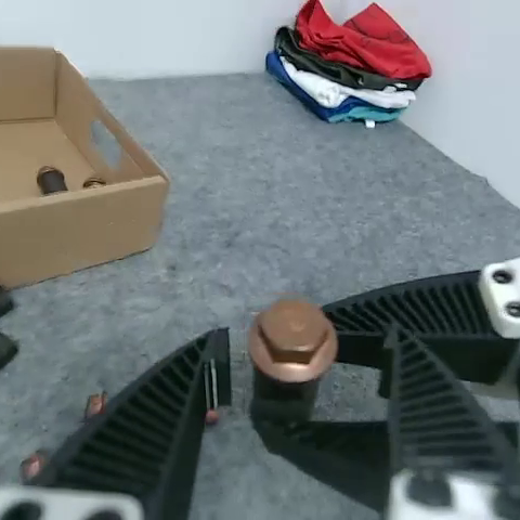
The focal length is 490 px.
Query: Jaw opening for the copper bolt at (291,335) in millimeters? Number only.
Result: 21
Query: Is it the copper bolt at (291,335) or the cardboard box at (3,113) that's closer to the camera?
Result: copper bolt
